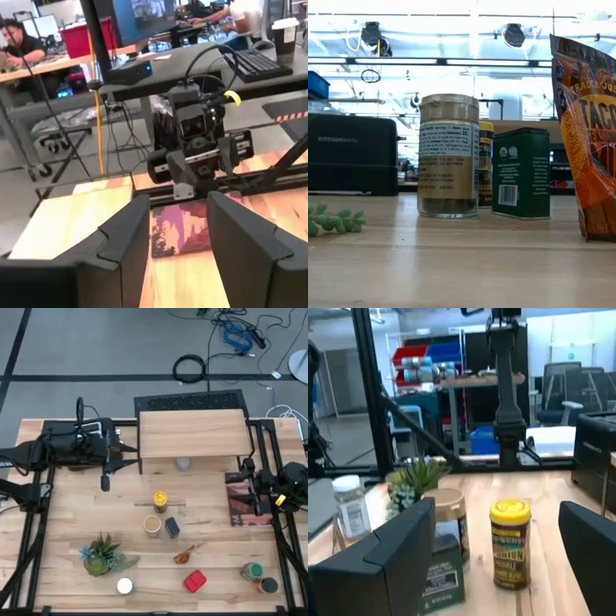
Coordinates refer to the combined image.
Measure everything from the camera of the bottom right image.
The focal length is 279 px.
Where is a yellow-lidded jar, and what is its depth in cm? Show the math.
Pixel: (510, 544)
Opposite edges: (510, 498), (510, 589)
Span in the image = 589 − 498 = 91 px
Actual span ≈ 11.2 cm
Depth = focal length × actual span / span in the image = 279 × 11.2 / 91 = 34.3 cm
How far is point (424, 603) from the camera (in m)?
0.314
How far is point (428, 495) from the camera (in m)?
0.380
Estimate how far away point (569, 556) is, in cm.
9.8
